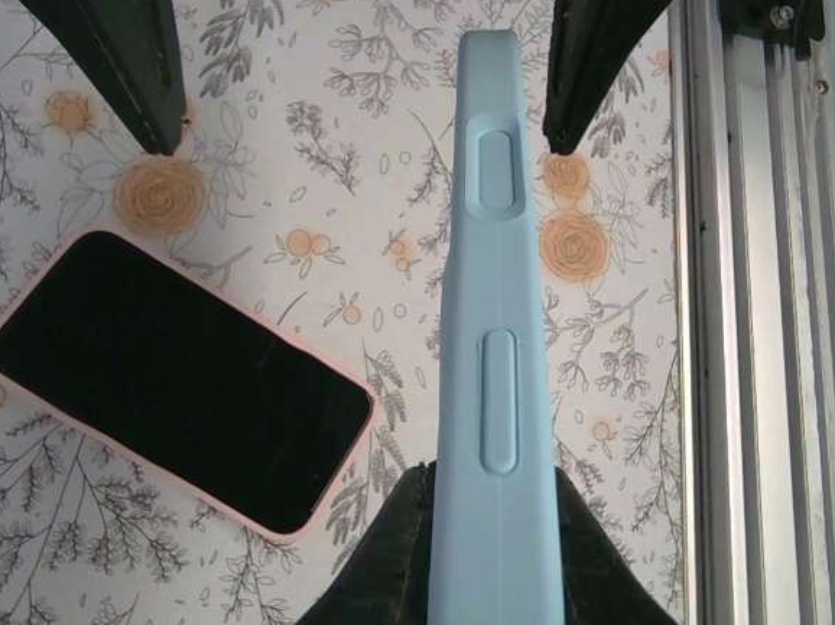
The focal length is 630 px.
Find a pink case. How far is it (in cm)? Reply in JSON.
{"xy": [292, 339], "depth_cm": 27.5}
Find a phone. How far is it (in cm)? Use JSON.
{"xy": [152, 364], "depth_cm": 25.8}
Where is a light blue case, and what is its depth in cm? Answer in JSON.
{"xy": [497, 563], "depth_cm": 6.0}
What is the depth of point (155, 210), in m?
0.283
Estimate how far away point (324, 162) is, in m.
0.307
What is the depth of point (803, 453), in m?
0.337
